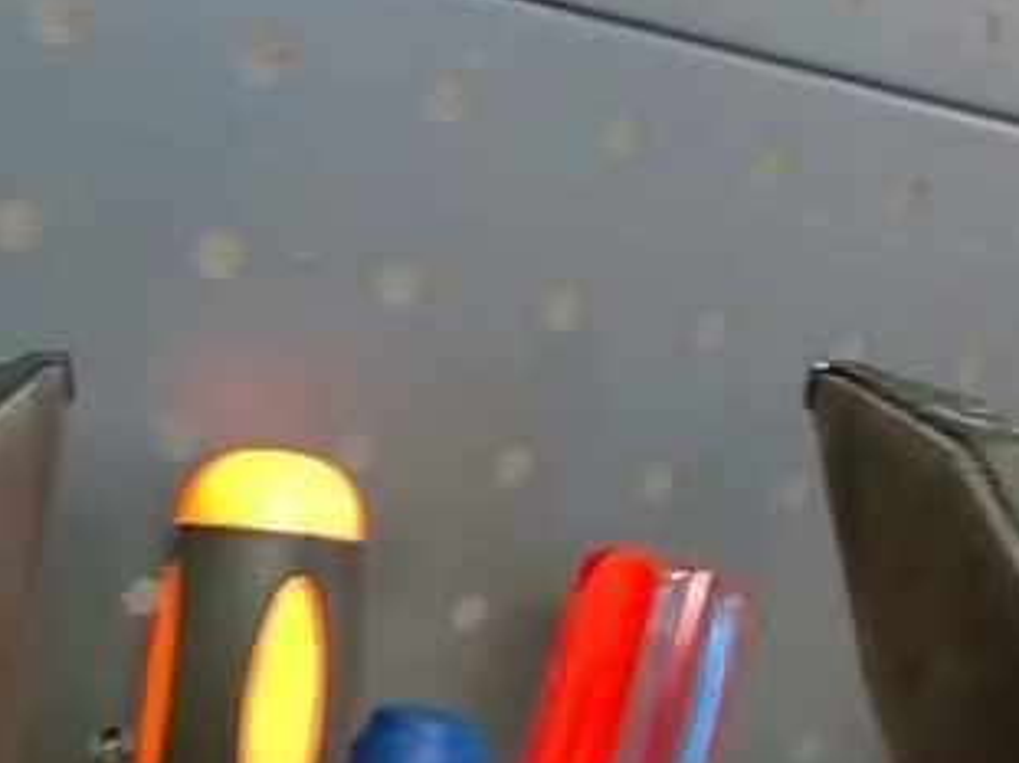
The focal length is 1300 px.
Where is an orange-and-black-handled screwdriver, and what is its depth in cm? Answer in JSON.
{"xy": [244, 708], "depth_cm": 14.3}
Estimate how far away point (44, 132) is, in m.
0.15
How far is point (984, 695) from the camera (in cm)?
9.0
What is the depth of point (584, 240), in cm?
17.4
